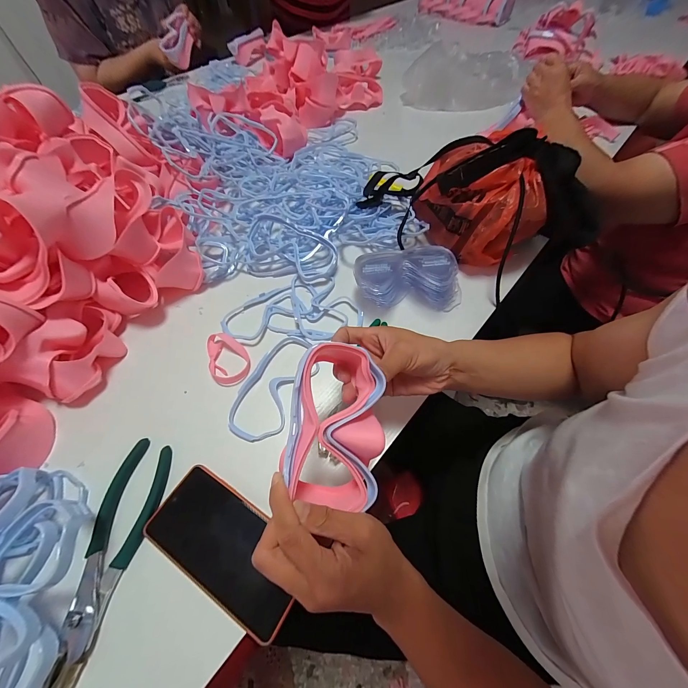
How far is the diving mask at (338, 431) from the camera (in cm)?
23.6
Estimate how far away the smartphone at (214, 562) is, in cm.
28.8
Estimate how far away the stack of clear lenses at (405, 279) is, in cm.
42.6
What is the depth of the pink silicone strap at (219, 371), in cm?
39.2
